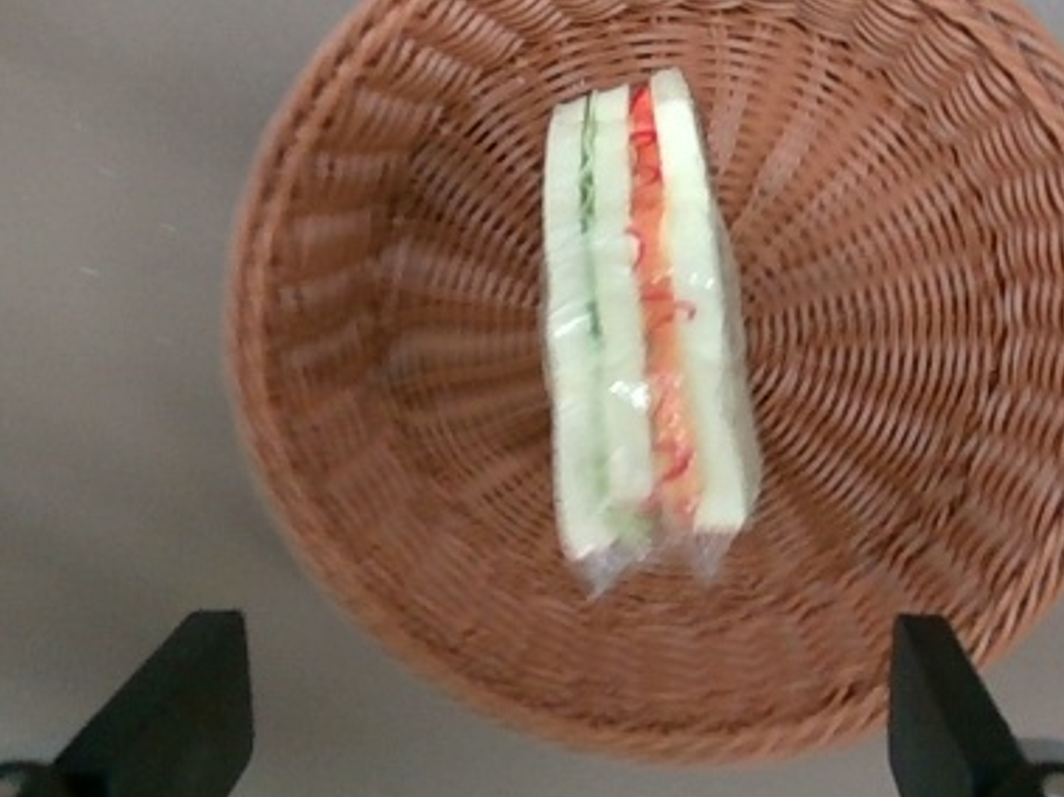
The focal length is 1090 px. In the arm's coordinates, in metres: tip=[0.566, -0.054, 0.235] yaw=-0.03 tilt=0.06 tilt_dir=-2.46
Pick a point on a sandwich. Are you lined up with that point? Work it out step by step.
Sandwich: at (649, 326)
Spot straight below the gripper: (632, 385)
Gap right in the image ≈ 0.005 m
Gap up in the image ≈ 0.012 m
Image right, in the arm's axes = (cos(yaw), sin(yaw)) = (cos(-0.03), sin(-0.03)) = (1.000, -0.030)
Image up, in the arm's axes = (-sin(yaw), cos(yaw)) = (0.030, 1.000)
Move = gap right × image right + gap up × image up = 0.005 × (1.000, -0.030) + 0.012 × (0.030, 1.000) = (0.005, 0.012) m
Goal = tip + move = (0.566, -0.054) + (0.005, 0.012) = (0.571, -0.042) m
Length of the move = √(0.005² + 0.012²) = 0.013 m
Lined up (within 0.02 m)? 0.013 < 0.02, so yes
